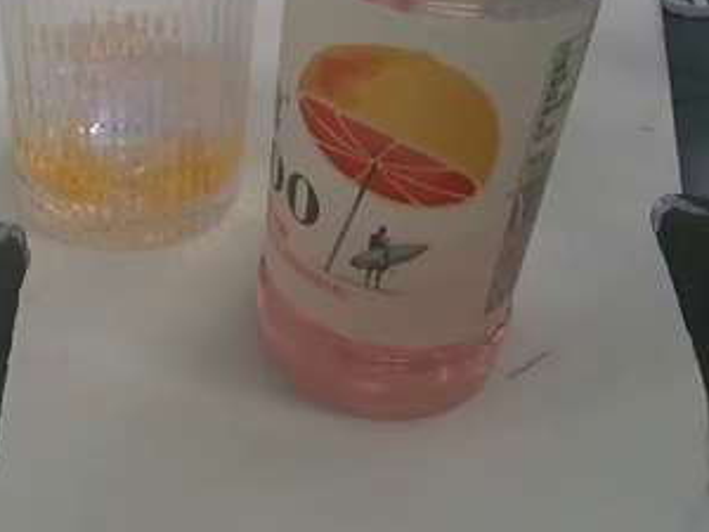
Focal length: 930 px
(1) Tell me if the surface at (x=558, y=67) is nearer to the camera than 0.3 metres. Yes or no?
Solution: Yes
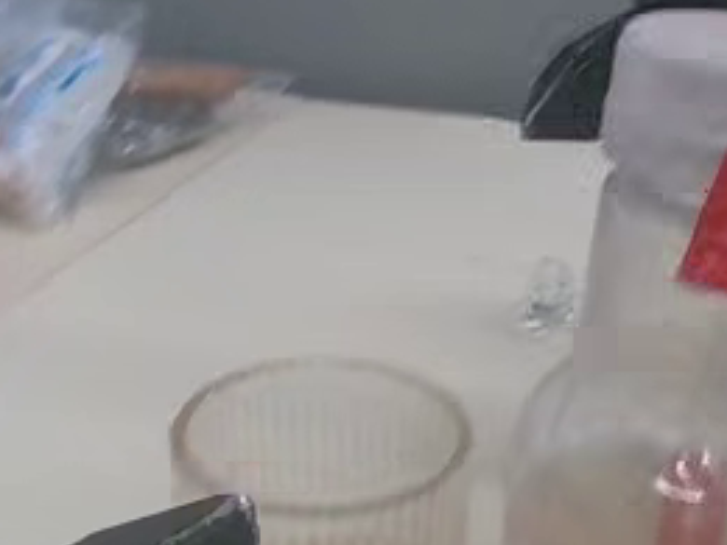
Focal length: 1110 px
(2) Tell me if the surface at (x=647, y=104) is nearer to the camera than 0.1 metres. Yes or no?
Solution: No
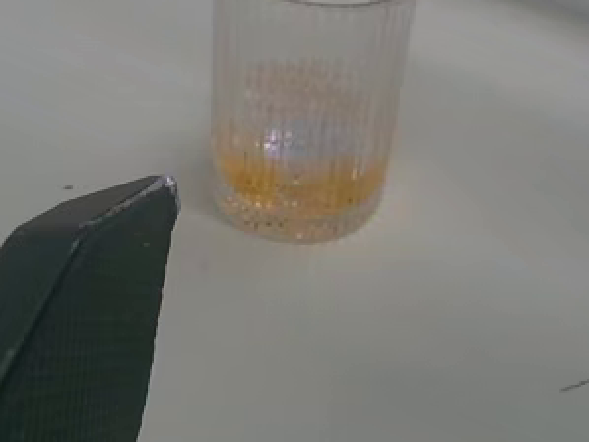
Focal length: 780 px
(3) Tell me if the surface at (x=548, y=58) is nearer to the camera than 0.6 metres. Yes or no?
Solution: Yes
